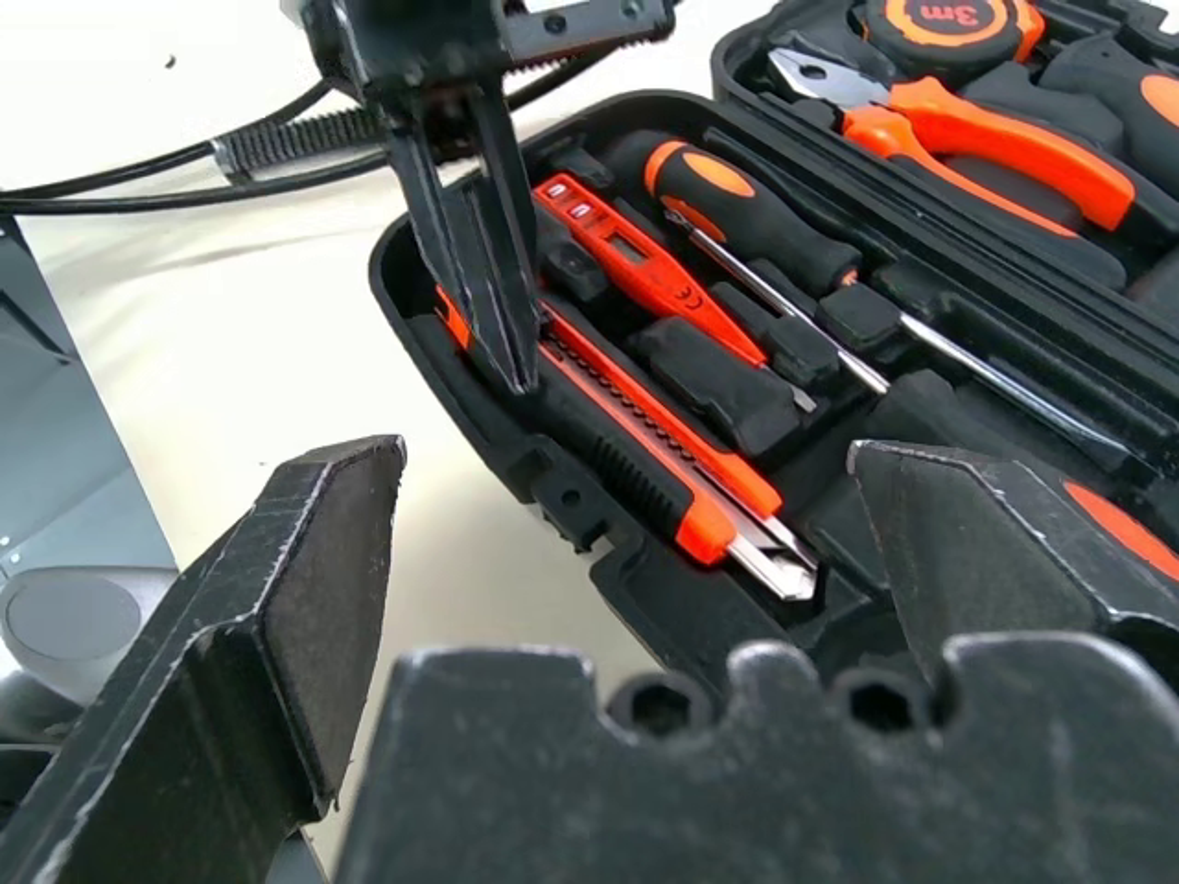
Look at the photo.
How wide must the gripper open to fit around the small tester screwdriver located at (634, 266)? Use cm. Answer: 1.8 centimeters
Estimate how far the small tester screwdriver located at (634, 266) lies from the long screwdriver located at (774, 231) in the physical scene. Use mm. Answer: 45 millimeters
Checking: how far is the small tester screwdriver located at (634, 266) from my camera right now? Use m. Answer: 0.225 meters
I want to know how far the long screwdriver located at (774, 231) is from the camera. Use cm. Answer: 22.6 centimeters
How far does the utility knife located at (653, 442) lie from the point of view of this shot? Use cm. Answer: 18.8 centimeters
